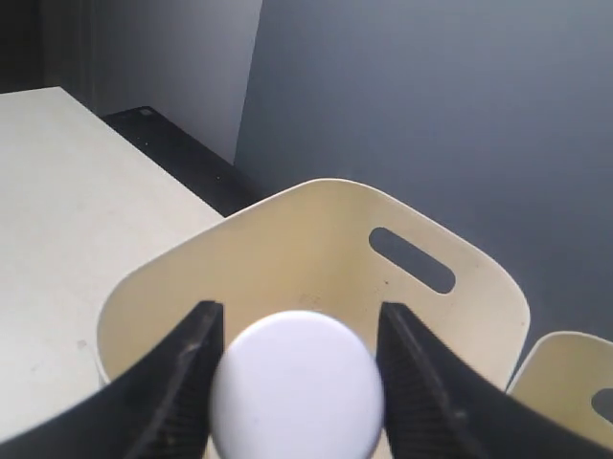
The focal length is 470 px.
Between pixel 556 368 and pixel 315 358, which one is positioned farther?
pixel 556 368

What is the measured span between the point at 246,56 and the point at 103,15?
1.656 ft

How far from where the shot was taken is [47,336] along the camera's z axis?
0.36 metres

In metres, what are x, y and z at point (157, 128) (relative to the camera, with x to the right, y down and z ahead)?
(-0.334, -0.182, 1.071)

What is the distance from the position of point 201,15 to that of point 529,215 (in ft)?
2.24

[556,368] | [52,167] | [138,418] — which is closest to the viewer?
[138,418]

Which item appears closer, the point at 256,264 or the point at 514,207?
the point at 256,264

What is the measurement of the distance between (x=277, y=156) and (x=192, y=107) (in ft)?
0.91

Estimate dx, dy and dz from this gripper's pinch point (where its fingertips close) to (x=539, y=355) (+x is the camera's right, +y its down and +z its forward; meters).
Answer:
(0.141, 0.056, 0.165)

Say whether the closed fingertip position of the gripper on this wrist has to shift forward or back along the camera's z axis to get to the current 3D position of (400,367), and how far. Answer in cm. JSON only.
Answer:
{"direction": "back", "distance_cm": 2.2}

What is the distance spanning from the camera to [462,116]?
0.63m

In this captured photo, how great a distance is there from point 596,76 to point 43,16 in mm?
1408

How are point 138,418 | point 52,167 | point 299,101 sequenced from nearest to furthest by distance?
point 138,418
point 52,167
point 299,101

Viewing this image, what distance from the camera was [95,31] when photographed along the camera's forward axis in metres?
1.20

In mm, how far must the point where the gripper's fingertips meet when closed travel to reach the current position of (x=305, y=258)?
278

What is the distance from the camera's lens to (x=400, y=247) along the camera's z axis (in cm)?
69.5

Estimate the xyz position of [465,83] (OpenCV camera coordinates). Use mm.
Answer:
(208, -162, 614)

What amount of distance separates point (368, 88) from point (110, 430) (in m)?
0.69

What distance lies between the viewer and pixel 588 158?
0.55m

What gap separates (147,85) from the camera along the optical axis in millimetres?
1123

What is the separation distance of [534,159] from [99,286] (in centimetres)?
51.5

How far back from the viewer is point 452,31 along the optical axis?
601mm

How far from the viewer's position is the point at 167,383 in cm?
7.8

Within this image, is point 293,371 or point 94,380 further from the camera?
point 94,380

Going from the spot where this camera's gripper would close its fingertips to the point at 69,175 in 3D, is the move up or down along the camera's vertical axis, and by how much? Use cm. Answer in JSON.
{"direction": "up", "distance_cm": 6.8}

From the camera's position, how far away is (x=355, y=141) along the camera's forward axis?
0.75 m

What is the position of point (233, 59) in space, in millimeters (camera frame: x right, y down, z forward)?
(-136, -281, 893)
